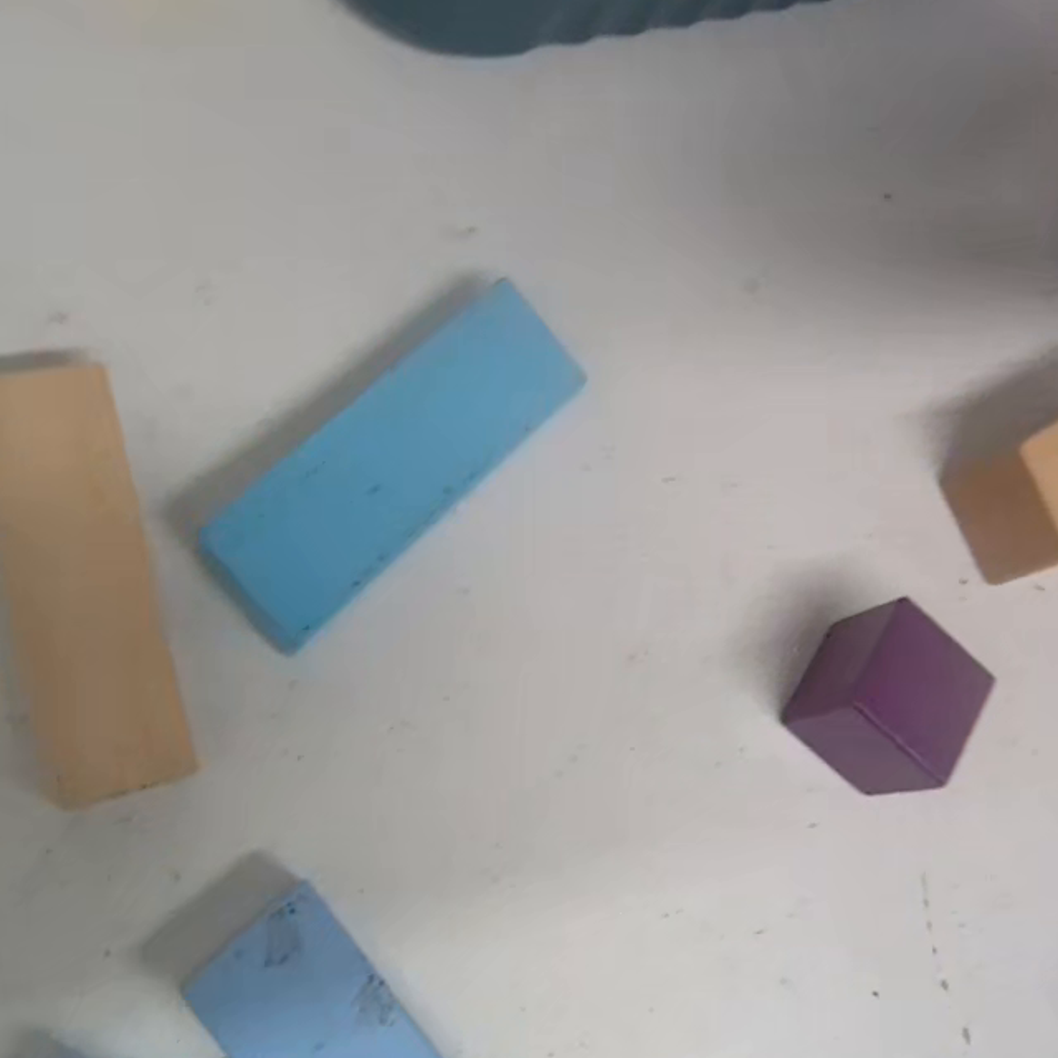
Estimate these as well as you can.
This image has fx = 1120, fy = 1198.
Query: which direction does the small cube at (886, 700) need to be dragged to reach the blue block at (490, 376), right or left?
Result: left
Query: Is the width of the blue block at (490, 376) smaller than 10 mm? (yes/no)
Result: no
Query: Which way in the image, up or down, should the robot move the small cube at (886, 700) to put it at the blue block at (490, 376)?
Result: up
